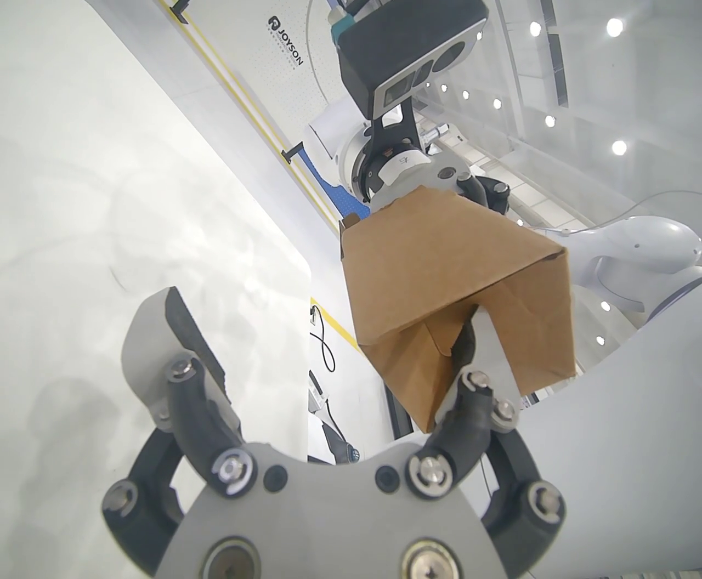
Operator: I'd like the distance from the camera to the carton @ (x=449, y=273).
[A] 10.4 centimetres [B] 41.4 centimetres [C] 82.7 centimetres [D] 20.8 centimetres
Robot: A
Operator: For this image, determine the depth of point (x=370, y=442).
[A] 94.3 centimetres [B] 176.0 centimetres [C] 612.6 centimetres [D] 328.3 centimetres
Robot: B
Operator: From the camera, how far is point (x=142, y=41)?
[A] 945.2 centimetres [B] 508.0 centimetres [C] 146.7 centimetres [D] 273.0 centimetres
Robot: C
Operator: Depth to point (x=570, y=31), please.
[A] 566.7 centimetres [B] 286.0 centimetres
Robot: B
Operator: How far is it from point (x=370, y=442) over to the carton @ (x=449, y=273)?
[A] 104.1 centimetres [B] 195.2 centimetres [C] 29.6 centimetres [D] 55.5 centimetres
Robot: B
